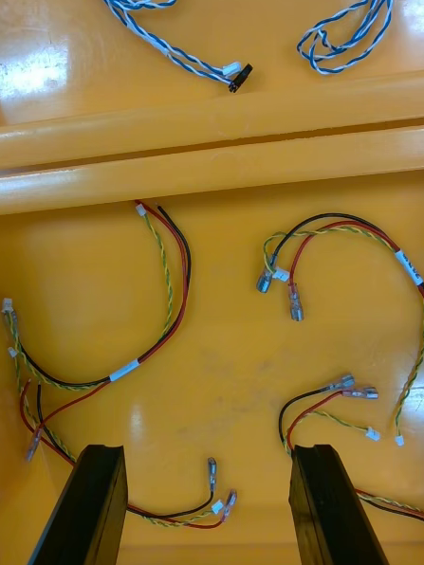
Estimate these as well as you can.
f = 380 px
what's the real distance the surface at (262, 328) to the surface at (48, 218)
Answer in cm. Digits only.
13.9

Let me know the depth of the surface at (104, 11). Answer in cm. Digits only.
17.5

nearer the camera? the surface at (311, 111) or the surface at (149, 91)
surface at (311, 111)

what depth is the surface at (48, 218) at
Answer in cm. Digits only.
21.0

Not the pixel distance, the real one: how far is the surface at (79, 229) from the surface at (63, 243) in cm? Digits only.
1.3

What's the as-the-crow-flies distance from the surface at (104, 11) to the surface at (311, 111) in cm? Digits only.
12.0

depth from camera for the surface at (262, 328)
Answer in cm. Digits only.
22.6

